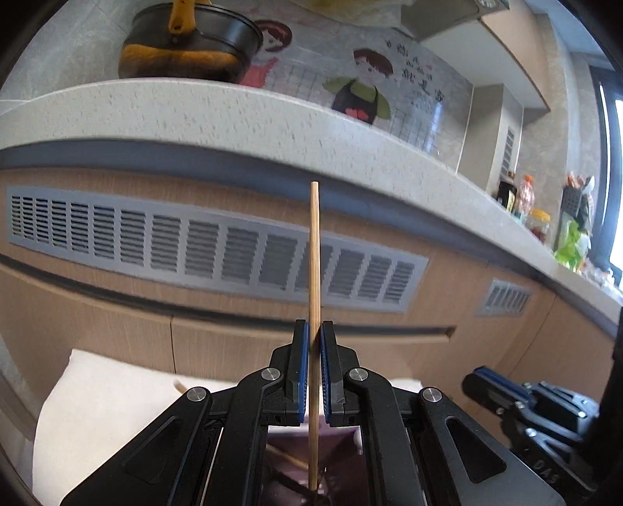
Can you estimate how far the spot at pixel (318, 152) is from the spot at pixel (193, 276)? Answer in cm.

16.3 cm.

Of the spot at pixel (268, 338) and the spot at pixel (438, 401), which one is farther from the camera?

The spot at pixel (268, 338).

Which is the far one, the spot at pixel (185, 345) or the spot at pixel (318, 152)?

The spot at pixel (185, 345).

